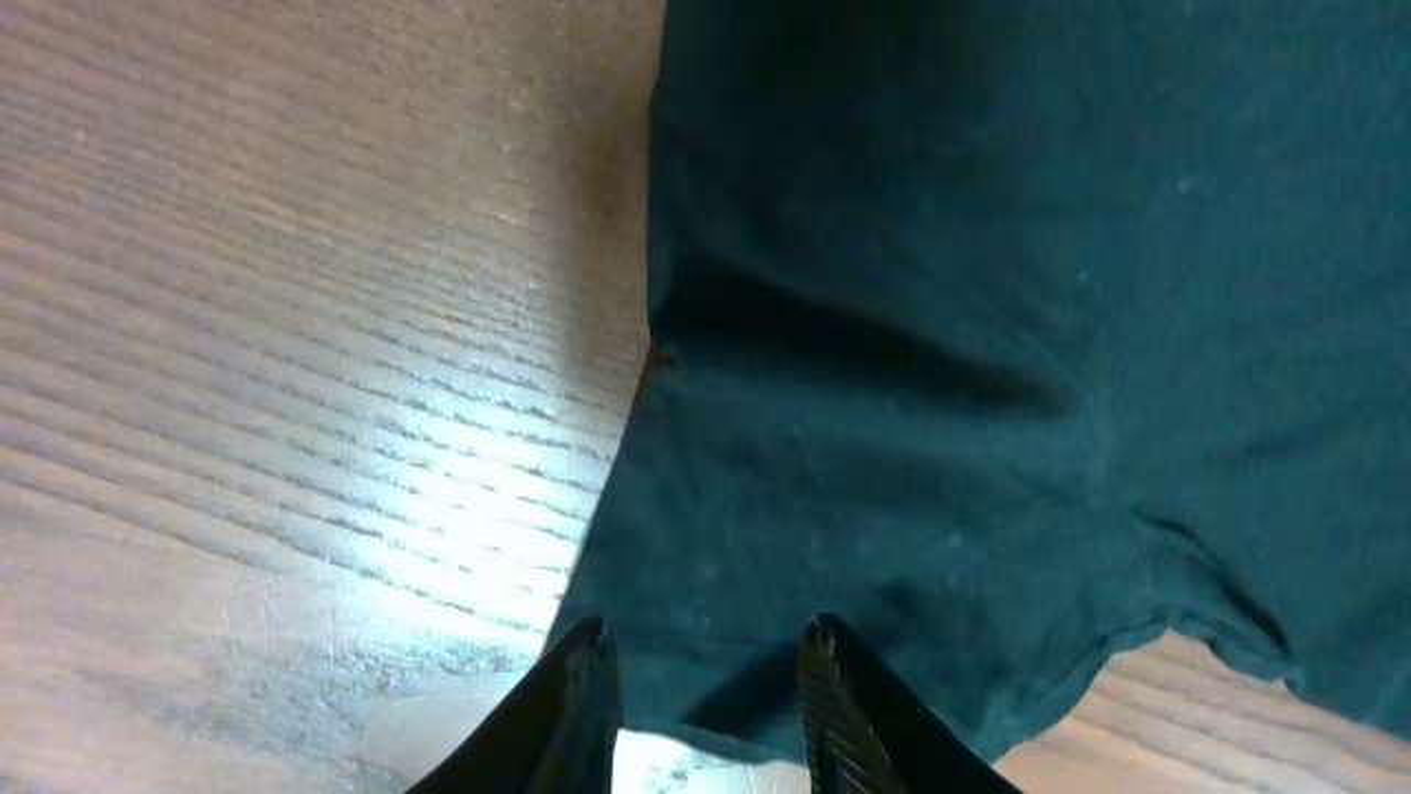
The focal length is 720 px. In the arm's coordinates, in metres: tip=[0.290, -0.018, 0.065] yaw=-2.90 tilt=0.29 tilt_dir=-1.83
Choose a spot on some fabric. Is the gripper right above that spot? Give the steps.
Fabric: at (1021, 422)
Where the gripper would land: (661, 475)
Gap right in the picture ≈ 0.089 m
Gap up in the picture ≈ 0.011 m
Picture right, in the arm's axes = (cos(yaw), sin(yaw)) = (cos(-2.90), sin(-2.90)) = (-0.971, -0.239)
Picture up, in the arm's axes = (-sin(yaw), cos(yaw)) = (0.239, -0.971)
Move = gap right * picture right + gap up * picture up = 0.089 * (-0.971, -0.239) + 0.011 * (0.239, -0.971) = (-0.084, -0.032) m
New position = tip + move = (0.290, -0.018) + (-0.084, -0.032) = (0.206, -0.050) m
Length of the move = sqrt((-0.084)^2 + (-0.032)^2) = 0.090 m
Lined up (within 0.02 m)? 0.090 >= 0.02, so no
